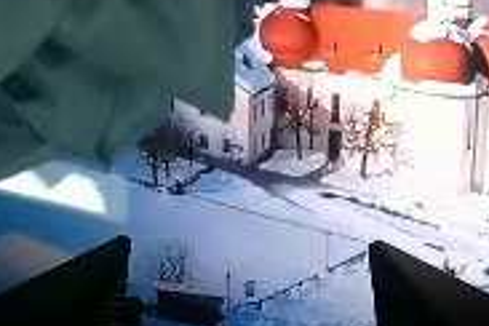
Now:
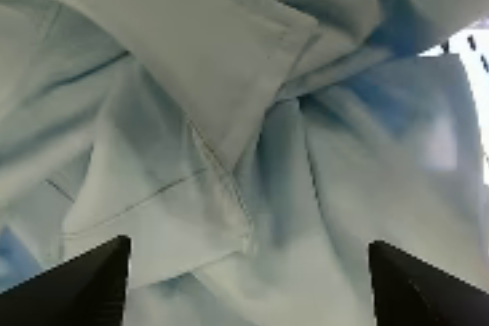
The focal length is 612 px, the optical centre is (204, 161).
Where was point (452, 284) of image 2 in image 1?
on the gripper
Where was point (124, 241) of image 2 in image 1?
on the gripper
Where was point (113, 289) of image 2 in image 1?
on the gripper
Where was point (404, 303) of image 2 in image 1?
on the gripper
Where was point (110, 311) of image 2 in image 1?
on the gripper
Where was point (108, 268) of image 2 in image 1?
on the gripper
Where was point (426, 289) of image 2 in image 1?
on the gripper
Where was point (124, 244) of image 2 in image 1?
on the gripper
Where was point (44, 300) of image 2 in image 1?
on the gripper
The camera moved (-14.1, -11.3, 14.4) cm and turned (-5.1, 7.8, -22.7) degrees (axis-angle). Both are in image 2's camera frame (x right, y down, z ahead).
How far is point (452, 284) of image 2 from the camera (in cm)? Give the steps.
In image 1: it moves with the camera, so can't triangulate
Estimated depth ~ 13.1 cm
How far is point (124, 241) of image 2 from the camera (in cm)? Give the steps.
In image 1: it moves with the camera, so can't triangulate
Estimated depth ~ 16.3 cm
